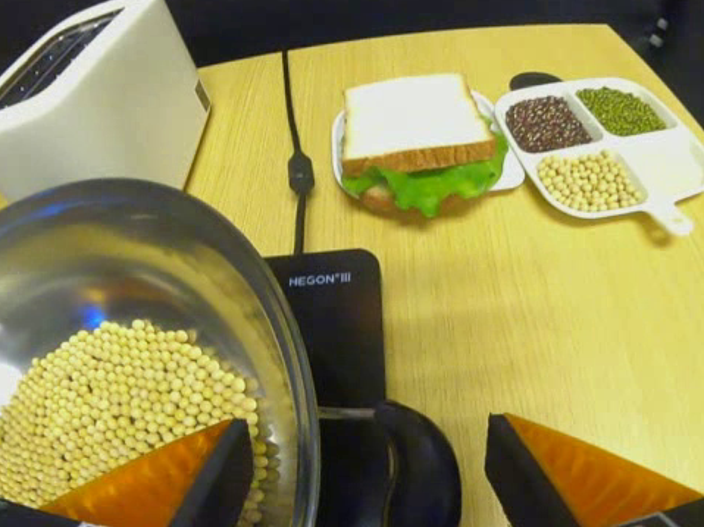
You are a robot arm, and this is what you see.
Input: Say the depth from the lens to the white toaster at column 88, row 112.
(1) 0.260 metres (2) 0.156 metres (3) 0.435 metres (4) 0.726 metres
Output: (1) 0.260 metres
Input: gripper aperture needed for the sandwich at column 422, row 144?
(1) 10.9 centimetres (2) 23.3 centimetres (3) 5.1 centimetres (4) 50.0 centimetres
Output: (1) 10.9 centimetres
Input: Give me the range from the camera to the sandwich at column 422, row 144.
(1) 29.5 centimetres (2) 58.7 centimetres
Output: (1) 29.5 centimetres
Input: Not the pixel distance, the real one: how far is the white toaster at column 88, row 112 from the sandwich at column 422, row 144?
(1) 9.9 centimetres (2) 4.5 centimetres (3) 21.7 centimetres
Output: (3) 21.7 centimetres
